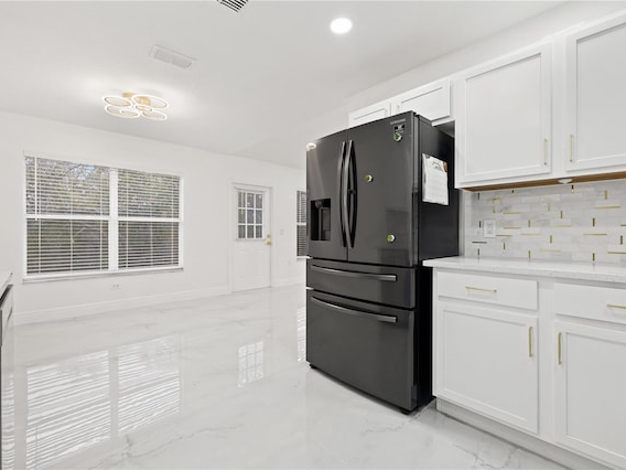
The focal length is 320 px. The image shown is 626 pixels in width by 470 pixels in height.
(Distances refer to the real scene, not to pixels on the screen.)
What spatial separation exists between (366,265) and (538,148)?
1166mm

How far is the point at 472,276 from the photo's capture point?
5.77ft

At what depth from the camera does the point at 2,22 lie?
2229 millimetres

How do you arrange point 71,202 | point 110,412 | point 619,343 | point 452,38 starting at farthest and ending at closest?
point 71,202 → point 452,38 → point 110,412 → point 619,343

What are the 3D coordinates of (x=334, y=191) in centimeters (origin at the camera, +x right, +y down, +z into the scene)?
(16, -32, 234)

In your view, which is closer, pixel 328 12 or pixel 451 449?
pixel 451 449

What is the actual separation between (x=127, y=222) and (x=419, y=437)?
15.4 feet

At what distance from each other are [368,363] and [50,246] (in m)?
4.30

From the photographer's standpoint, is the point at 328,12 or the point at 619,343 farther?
the point at 328,12

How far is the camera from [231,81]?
309cm

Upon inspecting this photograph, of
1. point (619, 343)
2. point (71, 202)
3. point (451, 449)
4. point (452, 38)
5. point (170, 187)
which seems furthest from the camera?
point (170, 187)

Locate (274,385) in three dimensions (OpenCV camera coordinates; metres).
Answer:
(-0.27, 1.08, 2.33)

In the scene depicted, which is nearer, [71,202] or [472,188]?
[472,188]

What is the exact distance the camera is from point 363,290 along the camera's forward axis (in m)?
2.12

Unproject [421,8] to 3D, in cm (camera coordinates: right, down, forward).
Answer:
(70, -147, 209)

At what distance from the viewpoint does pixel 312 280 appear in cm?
253

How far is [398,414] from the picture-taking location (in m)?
1.95

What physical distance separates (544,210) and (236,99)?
3024 millimetres

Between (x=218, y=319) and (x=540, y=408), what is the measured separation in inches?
135

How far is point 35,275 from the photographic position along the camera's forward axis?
4031 mm

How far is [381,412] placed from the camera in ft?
6.49

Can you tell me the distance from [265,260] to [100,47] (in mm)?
4500

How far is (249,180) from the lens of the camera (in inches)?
244
